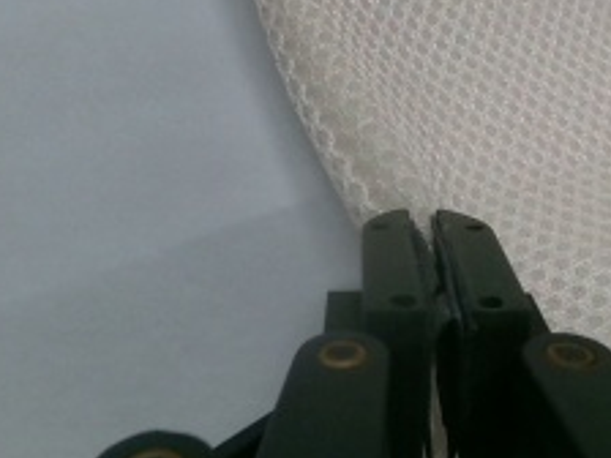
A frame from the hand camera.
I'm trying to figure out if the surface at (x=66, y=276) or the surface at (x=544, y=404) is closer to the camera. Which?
The surface at (x=544, y=404).
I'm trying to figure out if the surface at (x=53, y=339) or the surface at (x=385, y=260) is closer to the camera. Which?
The surface at (x=385, y=260).
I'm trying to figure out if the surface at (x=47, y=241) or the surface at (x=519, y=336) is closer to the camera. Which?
The surface at (x=519, y=336).
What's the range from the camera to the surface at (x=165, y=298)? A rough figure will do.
Roughly 126 millimeters.
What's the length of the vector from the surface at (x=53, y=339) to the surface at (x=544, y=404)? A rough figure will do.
Roughly 96 millimeters.
